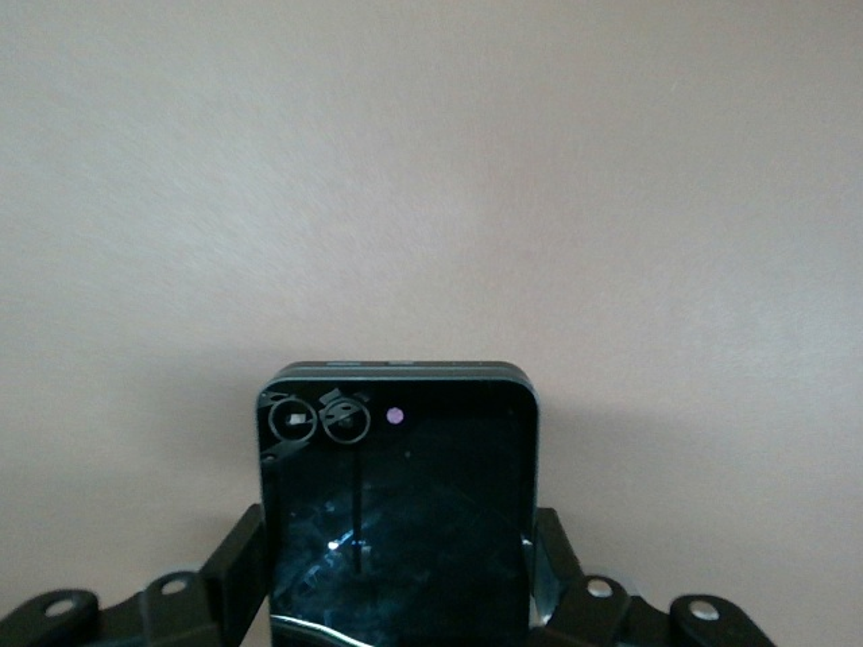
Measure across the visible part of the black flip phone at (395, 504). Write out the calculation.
Physical span ≈ 6.8 cm
Edge pixels: (264, 504), (534, 504)
Apparent span = 534 - 264 = 270 px
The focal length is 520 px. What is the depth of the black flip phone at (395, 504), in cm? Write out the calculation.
Depth = focal length * physical span / apparent span = 520 * 6.8 / 270 = 13.1 cm
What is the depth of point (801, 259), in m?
0.221
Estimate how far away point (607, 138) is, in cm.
20.6
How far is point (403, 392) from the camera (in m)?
0.127
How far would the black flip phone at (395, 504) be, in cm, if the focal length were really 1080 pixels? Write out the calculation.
Depth = focal length * physical span / apparent span = 1080 * 6.8 / 270 = 27.2 cm
